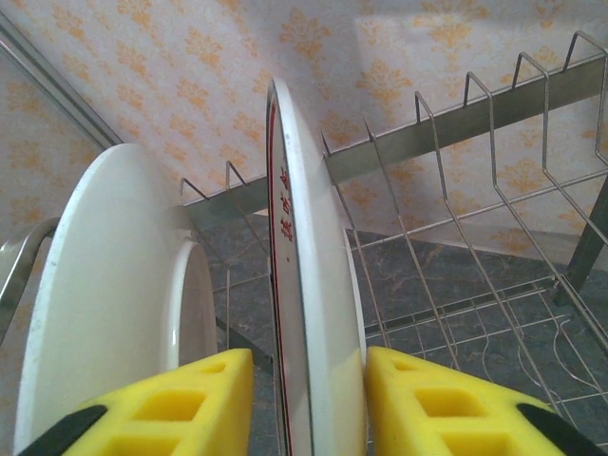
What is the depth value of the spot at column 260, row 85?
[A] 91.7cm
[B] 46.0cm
[B]

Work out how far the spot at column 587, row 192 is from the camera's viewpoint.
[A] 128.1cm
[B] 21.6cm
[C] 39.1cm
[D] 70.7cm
[C]

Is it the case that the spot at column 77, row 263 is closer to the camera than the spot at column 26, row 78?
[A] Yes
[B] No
[A]

